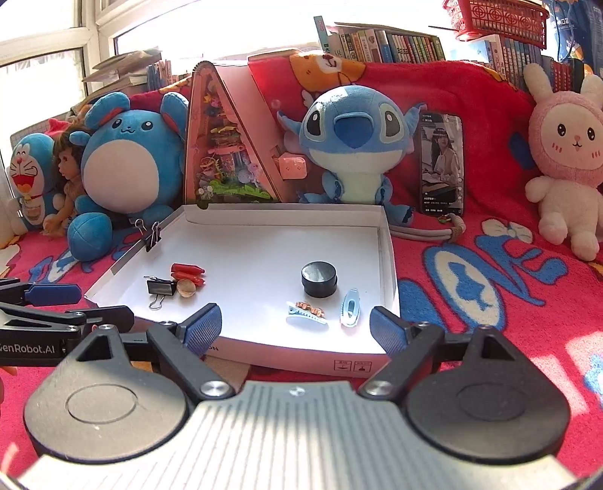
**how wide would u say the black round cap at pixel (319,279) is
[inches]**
1.3 inches

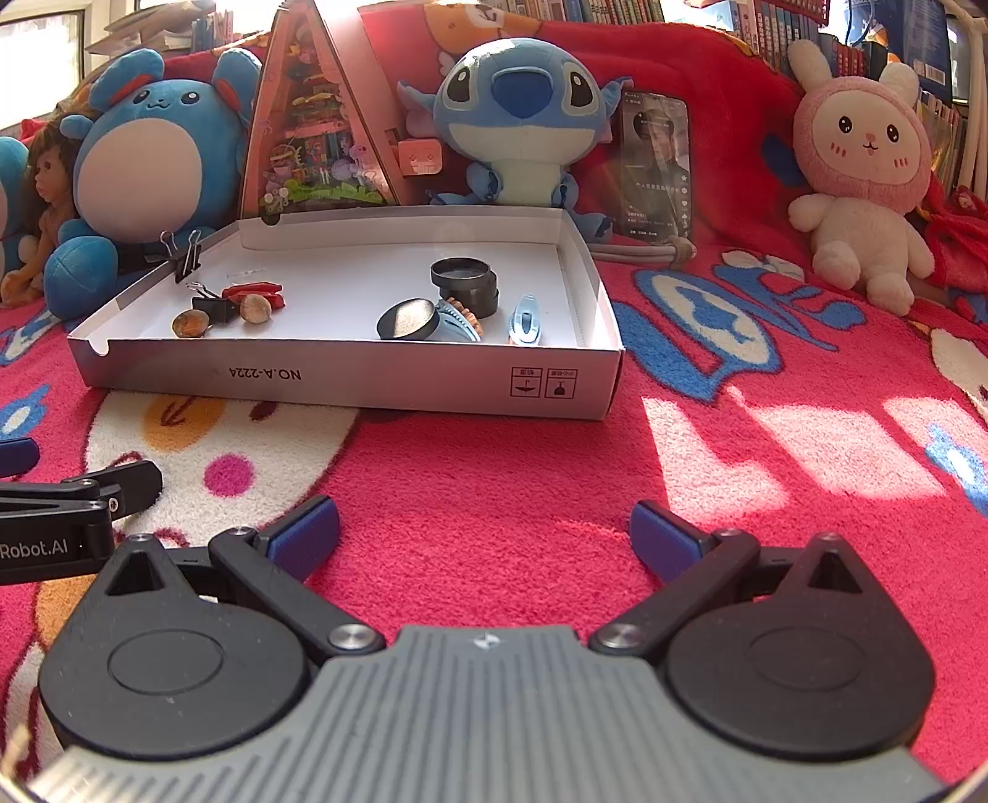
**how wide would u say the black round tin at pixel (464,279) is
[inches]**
1.7 inches

